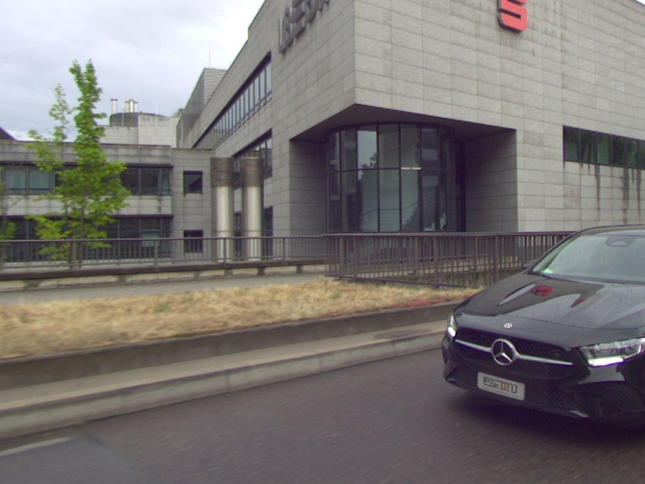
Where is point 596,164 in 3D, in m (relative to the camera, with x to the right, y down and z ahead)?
(12.69, -3.45, 28.04)

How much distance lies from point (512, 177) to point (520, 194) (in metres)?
0.73

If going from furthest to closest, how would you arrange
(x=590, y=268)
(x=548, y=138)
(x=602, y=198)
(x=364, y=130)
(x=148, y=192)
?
1. (x=148, y=192)
2. (x=602, y=198)
3. (x=548, y=138)
4. (x=364, y=130)
5. (x=590, y=268)

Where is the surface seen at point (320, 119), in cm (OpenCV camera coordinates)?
(-5, -429, 2240)

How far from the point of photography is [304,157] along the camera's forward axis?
89.5ft

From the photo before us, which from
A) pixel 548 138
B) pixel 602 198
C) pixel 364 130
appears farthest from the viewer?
pixel 602 198

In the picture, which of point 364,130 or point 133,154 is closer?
point 364,130

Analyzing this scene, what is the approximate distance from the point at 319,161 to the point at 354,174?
2.91 meters

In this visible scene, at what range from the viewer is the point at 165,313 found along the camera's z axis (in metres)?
7.67

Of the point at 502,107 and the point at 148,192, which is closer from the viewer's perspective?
the point at 502,107

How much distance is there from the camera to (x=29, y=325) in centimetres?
705

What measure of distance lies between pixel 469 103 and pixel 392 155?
349 cm

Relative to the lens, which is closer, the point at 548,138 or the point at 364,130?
the point at 364,130

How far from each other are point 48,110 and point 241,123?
18.5 meters

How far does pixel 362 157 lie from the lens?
24527 millimetres

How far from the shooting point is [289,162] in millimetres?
26793

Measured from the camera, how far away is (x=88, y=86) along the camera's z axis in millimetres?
19901

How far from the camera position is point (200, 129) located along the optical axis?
190ft

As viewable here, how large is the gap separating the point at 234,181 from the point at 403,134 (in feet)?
22.7

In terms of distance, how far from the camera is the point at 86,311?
8417 millimetres

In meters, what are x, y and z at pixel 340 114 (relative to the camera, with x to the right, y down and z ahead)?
(0.65, -4.23, 21.09)

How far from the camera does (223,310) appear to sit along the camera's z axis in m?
7.78

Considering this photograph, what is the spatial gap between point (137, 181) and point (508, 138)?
30024 mm
